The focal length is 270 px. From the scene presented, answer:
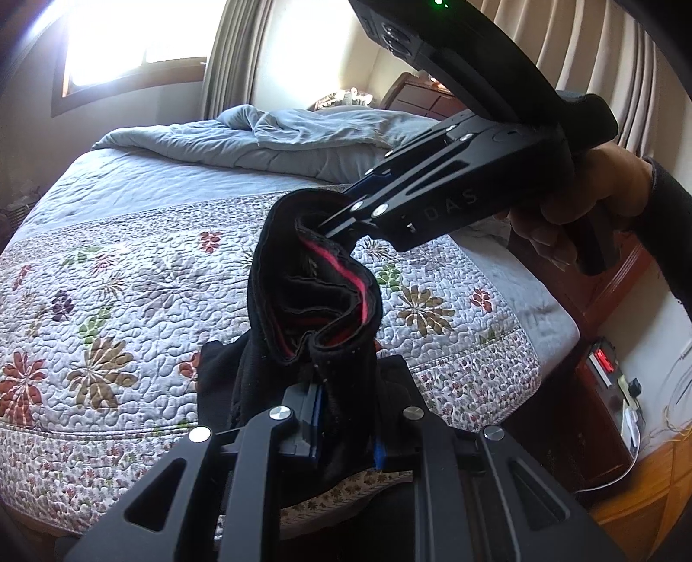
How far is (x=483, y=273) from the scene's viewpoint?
57.3 centimetres

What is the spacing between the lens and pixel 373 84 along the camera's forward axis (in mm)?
1483

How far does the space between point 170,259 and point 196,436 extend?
0.46m

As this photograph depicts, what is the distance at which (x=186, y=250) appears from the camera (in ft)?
1.46

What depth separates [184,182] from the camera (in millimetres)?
649

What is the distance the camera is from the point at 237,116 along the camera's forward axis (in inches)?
33.11

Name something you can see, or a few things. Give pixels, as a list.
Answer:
- black pants (315,302)

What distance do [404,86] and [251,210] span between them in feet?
4.54

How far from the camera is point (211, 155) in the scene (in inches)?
29.46

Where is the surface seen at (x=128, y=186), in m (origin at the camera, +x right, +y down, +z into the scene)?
(-0.677, -0.334, 0.569)

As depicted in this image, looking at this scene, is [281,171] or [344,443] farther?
[281,171]

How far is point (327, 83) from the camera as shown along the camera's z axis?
1597 mm

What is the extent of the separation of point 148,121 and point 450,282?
2078mm

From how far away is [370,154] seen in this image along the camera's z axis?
76.3 cm

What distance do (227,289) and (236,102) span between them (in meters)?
1.67

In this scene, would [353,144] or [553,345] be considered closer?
[553,345]

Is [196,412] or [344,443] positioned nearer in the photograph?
[344,443]

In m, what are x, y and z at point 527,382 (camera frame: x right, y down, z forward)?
(0.364, 0.177, 0.413)
